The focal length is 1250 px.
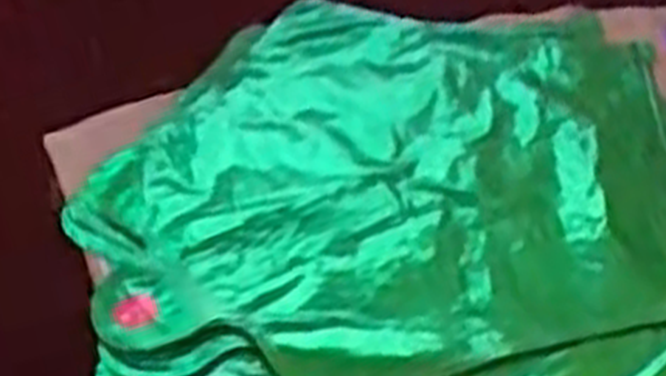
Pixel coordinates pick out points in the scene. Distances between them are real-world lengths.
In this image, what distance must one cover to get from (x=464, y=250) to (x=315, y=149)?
8.0 centimetres

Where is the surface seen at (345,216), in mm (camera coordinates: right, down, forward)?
(5, 11, 480)

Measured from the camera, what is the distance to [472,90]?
56.0 cm

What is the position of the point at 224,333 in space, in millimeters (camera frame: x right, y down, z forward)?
(-37, 50, 430)

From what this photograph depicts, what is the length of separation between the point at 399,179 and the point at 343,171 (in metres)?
0.02

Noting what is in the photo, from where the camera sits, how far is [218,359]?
1.385ft

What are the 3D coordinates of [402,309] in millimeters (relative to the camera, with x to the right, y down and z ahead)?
(25, 43, 439)

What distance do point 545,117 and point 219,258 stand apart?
0.555ft

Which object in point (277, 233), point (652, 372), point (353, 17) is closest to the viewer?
point (652, 372)

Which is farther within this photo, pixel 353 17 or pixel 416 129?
pixel 353 17

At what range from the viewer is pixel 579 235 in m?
0.48

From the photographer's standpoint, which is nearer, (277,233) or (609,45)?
(277,233)

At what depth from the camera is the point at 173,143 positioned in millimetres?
511

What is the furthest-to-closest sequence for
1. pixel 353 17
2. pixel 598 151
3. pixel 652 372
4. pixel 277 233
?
pixel 353 17, pixel 598 151, pixel 277 233, pixel 652 372

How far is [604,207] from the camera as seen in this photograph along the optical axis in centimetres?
49.7

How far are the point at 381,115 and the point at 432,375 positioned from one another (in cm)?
15.0

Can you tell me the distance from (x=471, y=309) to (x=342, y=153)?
4.00 inches

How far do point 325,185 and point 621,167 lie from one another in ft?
0.42

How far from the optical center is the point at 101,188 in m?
0.49

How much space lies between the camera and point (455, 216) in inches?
19.04

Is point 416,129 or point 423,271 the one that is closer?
point 423,271

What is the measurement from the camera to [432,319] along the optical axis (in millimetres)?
438

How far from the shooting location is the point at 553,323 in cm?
43.5
